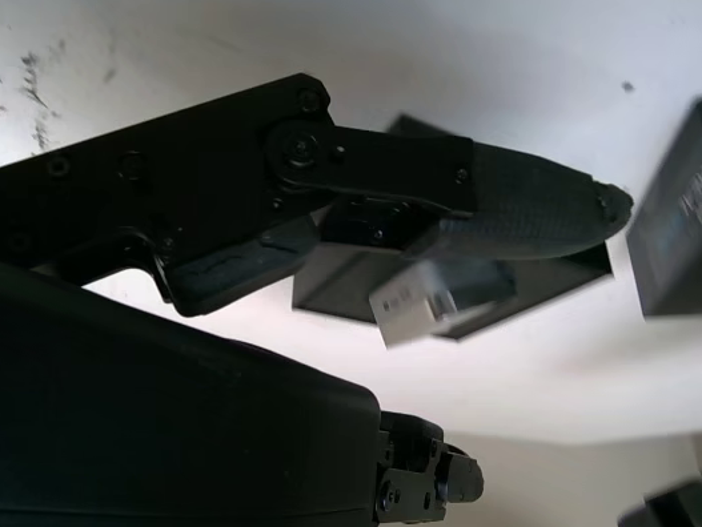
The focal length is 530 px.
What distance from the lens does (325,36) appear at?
0.144 meters

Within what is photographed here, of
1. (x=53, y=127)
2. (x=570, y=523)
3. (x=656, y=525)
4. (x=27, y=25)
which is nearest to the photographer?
(x=27, y=25)

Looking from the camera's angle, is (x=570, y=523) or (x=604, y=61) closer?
(x=604, y=61)

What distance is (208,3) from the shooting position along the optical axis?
133 mm

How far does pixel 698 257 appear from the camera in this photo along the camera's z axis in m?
0.177

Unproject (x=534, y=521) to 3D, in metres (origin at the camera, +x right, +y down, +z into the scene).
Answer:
(0.309, 0.434, 0.887)

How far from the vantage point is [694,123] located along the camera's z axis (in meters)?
0.169

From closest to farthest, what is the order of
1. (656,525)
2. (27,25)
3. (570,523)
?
(27,25) < (656,525) < (570,523)

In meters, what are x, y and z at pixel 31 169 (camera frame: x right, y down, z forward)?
(-0.044, -0.013, 0.070)

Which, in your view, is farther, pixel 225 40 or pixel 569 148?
pixel 569 148

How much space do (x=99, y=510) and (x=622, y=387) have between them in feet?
1.835

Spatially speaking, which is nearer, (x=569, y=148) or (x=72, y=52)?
(x=72, y=52)

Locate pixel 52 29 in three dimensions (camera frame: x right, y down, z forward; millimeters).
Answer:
(-82, -64, 140)

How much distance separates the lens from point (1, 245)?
68mm

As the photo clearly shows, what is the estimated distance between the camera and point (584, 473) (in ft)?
3.091

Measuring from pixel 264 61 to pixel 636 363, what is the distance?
42.2 centimetres

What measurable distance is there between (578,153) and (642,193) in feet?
0.142

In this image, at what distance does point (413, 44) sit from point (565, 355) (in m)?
0.344

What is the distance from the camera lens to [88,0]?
0.132 m

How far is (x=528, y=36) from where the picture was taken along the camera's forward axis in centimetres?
14.5

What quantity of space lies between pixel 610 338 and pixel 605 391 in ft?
0.606

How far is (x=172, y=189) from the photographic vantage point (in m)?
0.077

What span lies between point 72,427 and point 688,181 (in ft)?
0.631
